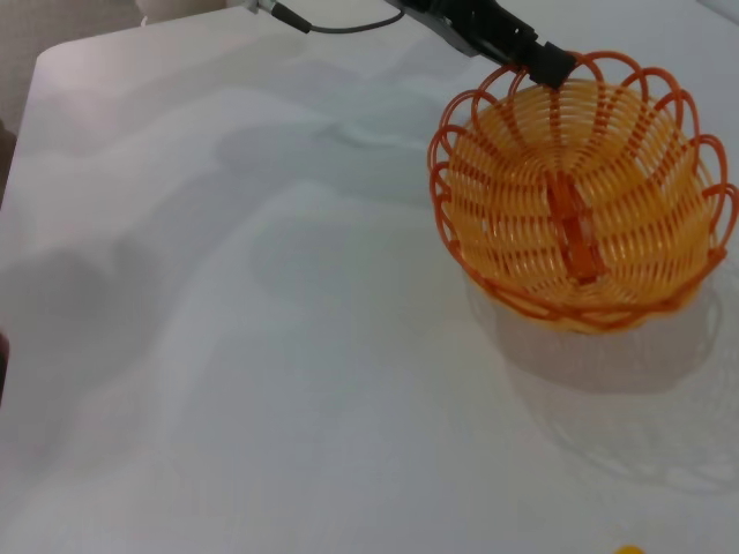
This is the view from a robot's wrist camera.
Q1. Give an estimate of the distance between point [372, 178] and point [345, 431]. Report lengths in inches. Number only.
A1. 8.0

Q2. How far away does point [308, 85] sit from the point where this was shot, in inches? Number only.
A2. 22.8

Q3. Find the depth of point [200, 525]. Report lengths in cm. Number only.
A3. 29.8

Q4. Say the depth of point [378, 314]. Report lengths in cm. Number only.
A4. 37.8

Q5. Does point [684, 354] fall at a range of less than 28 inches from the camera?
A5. yes

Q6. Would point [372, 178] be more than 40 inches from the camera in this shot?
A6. no

